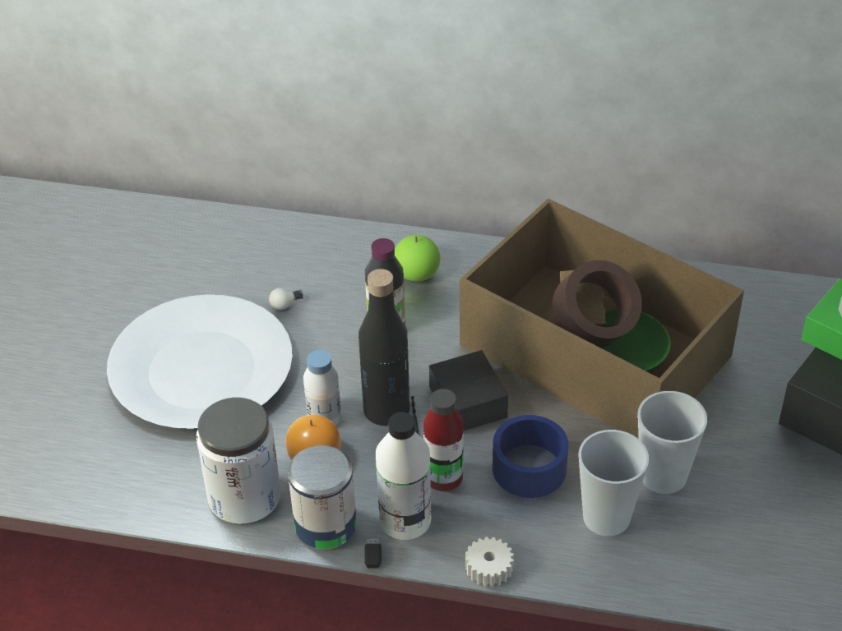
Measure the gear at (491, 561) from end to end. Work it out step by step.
True size ≈ 5.5 cm
Opposite edges: (465, 561), (513, 561)
Size in the image = 513 - 465 = 48 px
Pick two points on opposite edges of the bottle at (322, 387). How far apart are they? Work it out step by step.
True size ≈ 4.2 cm
Opposite edges: (304, 389), (338, 386)
Size in the image = sqrt((338 - 304)^2 + (389 - 386)^2) = 34 px
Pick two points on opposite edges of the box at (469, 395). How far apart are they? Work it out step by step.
True size ≈ 9.5 cm
Opposite edges: (458, 357), (478, 425)
Size in the image = sqrt((478 - 458)^2 + (425 - 357)^2) = 71 px
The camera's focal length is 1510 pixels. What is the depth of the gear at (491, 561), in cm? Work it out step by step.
Depth = focal length * true size / size in the image = 1510 * 5.5 / 48 = 173.0 cm
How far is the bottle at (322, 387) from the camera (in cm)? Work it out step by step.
Depth = focal length * true size / size in the image = 1510 * 4.2 / 34 = 186.5 cm
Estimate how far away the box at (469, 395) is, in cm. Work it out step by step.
Depth = focal length * true size / size in the image = 1510 * 9.5 / 71 = 202.0 cm
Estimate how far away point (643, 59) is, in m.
2.155
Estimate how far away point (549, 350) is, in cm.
190.6
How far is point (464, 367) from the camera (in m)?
1.935
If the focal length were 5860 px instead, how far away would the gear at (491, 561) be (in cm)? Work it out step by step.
Depth = focal length * true size / size in the image = 5860 * 5.5 / 48 = 671.5 cm
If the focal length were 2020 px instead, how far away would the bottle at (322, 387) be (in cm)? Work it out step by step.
Depth = focal length * true size / size in the image = 2020 * 4.2 / 34 = 249.5 cm
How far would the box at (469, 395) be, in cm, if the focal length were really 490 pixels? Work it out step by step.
Depth = focal length * true size / size in the image = 490 * 9.5 / 71 = 65.6 cm
